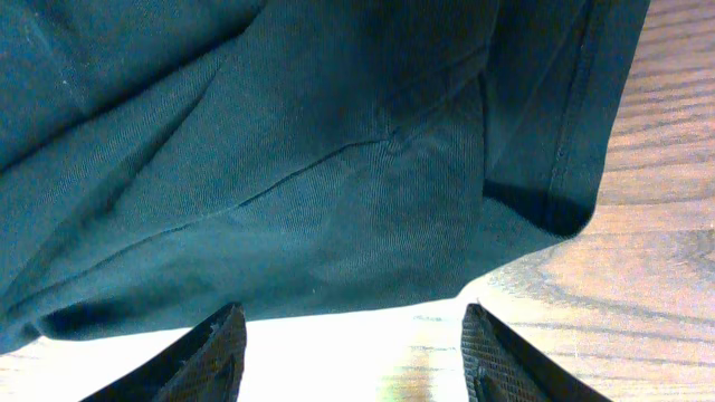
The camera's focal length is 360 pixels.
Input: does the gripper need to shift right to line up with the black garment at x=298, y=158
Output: No
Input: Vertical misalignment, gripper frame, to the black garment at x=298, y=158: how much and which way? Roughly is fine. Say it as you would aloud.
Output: Up by twenty-five millimetres
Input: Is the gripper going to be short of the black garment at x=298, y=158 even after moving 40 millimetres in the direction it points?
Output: Yes
